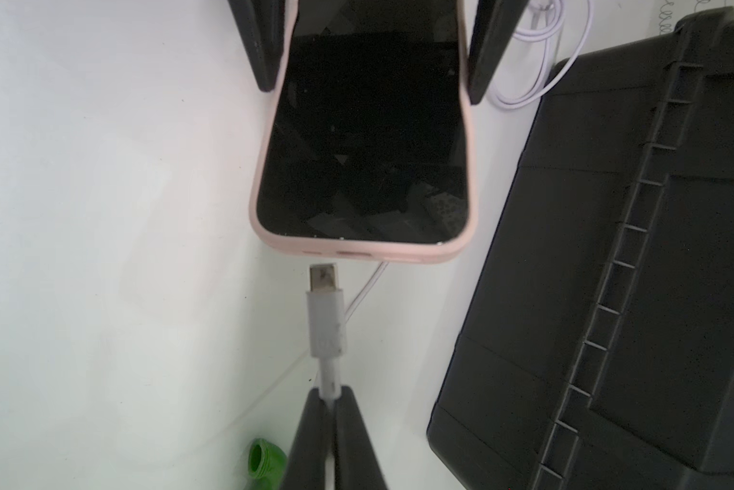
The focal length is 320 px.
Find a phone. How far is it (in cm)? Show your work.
Pixel: (365, 187)
Opposite edges: (273, 101), (468, 101)
Apparent size = 468 - 273 = 195 px
Real size ~ 7.2 cm
Depth = focal length * real size / apparent size = 320 * 7.2 / 195 = 11.8 cm
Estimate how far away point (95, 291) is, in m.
0.155
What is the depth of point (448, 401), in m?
0.321
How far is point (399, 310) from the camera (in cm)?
28.2
